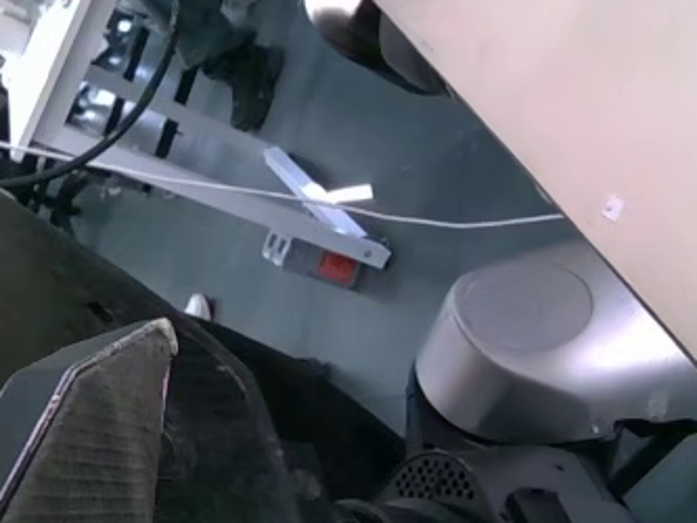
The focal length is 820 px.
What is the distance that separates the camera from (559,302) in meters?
0.36

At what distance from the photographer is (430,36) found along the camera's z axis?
252mm

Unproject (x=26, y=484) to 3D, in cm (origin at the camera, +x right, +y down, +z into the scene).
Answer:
(-2.7, 1.8, 6.8)

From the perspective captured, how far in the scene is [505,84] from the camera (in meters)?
0.21

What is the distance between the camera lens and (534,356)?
35.5 centimetres

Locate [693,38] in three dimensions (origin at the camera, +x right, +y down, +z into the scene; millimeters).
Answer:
(72, -47, 168)

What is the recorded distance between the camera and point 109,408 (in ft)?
0.28

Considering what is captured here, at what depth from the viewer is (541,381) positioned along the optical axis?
1.160 feet

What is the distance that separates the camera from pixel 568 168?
18.5 cm

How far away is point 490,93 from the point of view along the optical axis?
218 mm

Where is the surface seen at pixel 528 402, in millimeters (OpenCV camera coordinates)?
(80, 63, 360)

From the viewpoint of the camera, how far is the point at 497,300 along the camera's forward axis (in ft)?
1.24
